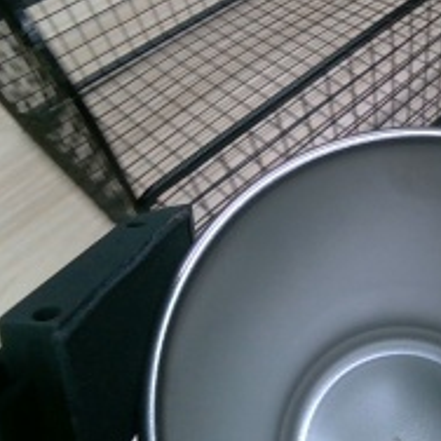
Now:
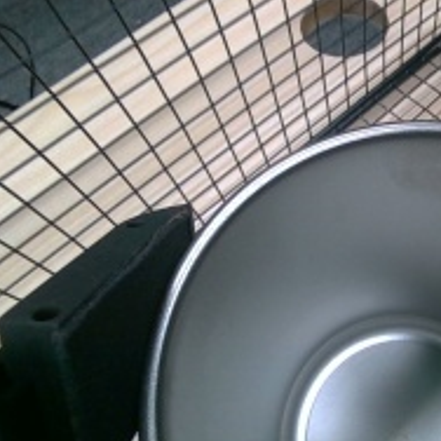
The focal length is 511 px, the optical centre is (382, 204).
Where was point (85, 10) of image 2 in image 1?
hidden
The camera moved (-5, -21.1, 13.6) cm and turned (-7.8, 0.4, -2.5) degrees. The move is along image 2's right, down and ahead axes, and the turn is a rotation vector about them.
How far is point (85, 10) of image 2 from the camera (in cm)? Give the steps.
Same point in image 1: hidden, so can't triangulate
Depth ~ 117.9 cm
